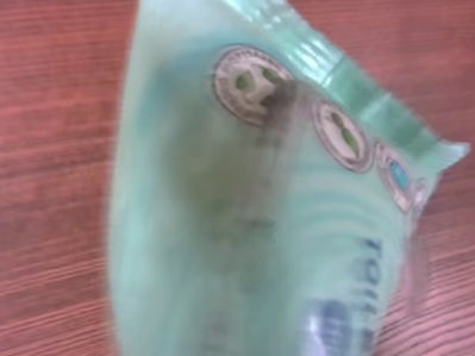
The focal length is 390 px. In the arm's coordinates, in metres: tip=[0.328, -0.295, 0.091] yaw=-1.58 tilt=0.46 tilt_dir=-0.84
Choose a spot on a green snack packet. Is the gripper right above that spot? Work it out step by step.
Green snack packet: pixel (279, 167)
Where the gripper would land: (167, 239)
Gap right in the picture ≈ 0.057 m
Gap up in the picture ≈ 0.034 m
Picture right, in the arm's axes = (cos(yaw), sin(yaw)) = (cos(-1.58), sin(-1.58)) = (-0.009, -1.000)
Picture up, in the arm's axes = (-sin(yaw), cos(yaw)) = (1.000, -0.009)
Move = gap right * picture right + gap up * picture up = 0.057 * (-0.009, -1.000) + 0.034 * (1.000, -0.009) = (0.033, -0.057) m
New position = tip + move = (0.328, -0.295) + (0.033, -0.057) = (0.361, -0.352) m
Distance to move = sqrt(0.033^2 + (-0.057)^2) = 0.066 m
Lined up (within 0.02 m)? 0.066 >= 0.02, so no
